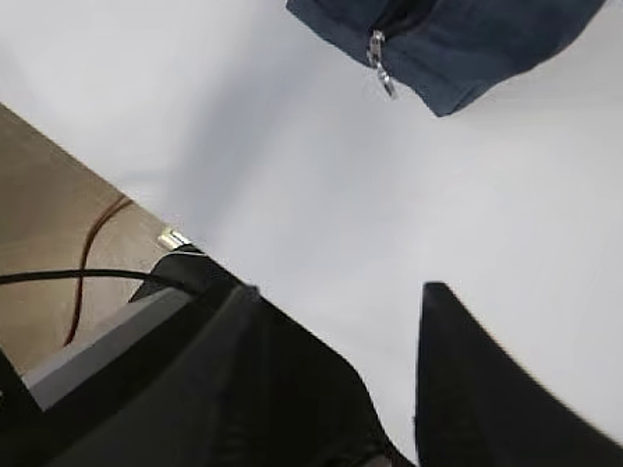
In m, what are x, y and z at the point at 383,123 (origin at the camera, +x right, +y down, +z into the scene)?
(0.046, -0.070, 0.427)

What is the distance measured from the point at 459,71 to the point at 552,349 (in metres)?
0.182

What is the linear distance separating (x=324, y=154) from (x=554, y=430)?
36.8cm

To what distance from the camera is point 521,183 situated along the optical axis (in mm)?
403

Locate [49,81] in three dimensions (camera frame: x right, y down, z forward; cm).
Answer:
(-18.5, -10.8, 49.0)

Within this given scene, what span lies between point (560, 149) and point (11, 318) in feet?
4.107

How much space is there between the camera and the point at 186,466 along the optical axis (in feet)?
0.231

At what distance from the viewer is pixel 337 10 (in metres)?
0.321

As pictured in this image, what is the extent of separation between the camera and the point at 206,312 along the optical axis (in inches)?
39.19

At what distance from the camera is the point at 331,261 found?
432 millimetres

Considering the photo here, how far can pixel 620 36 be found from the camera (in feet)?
1.286

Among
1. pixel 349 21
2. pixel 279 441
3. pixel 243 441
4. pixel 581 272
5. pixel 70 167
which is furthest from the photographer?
pixel 70 167

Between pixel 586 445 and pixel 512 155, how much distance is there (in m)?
0.352

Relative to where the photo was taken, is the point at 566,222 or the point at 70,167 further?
the point at 70,167

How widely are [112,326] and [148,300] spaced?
11.4cm

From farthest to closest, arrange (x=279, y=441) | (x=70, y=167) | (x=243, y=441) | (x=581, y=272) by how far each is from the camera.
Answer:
(x=70, y=167), (x=279, y=441), (x=581, y=272), (x=243, y=441)

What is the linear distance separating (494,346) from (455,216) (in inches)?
12.84

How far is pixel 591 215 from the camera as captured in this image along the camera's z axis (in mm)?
392

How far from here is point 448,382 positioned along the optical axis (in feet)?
0.299

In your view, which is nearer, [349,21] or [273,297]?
[349,21]

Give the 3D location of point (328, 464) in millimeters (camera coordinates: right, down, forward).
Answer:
(22, 288, 881)

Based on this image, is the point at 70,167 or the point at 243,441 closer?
the point at 243,441

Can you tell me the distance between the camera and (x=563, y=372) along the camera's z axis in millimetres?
393
